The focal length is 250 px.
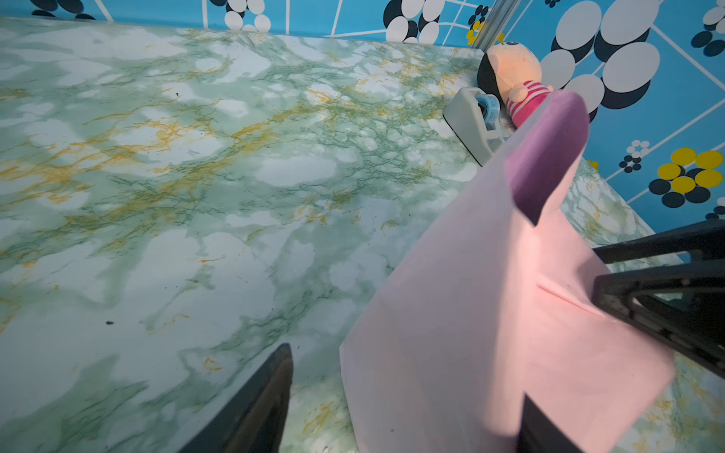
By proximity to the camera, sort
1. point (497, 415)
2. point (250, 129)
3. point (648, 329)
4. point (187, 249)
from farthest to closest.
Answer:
point (250, 129) > point (187, 249) > point (648, 329) > point (497, 415)

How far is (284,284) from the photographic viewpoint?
0.211 meters

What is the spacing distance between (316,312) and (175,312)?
3.87 inches

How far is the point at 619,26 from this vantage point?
46.9cm

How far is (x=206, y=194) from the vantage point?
22.8 cm

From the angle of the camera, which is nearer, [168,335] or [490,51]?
[168,335]

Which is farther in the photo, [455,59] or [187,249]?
[455,59]

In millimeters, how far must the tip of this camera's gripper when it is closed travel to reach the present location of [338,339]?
122

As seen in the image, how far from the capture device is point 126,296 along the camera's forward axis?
0.175 metres

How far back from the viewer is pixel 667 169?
0.457 m

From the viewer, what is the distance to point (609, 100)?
19.72 inches

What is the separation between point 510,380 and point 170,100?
35.7cm

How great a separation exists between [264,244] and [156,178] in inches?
4.29

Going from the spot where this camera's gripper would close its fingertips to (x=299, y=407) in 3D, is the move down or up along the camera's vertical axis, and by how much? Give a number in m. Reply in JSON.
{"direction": "down", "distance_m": 0.076}

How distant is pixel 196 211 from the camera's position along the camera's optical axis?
21.9 centimetres

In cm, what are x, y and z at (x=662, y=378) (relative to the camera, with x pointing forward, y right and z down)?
(13.6, 15.2, 8.5)

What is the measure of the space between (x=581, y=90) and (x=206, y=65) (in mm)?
676

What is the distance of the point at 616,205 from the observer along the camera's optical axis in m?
0.453

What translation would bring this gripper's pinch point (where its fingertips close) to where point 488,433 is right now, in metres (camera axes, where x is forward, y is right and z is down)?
(-0.028, 0.029, 0.003)

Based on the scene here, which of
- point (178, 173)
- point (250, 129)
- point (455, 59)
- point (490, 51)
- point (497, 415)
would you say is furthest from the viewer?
point (455, 59)

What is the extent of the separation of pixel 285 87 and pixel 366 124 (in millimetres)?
115

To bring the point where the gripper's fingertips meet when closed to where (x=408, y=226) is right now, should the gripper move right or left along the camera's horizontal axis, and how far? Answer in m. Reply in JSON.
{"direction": "right", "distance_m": 0.035}

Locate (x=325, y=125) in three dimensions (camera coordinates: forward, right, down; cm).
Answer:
(32.2, -6.7, -10.1)

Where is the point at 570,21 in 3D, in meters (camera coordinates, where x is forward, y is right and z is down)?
(0.524, 0.396, -0.365)

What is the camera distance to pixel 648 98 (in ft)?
1.503

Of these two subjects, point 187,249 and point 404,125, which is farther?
point 404,125

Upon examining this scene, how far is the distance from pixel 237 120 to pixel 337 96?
0.454 feet
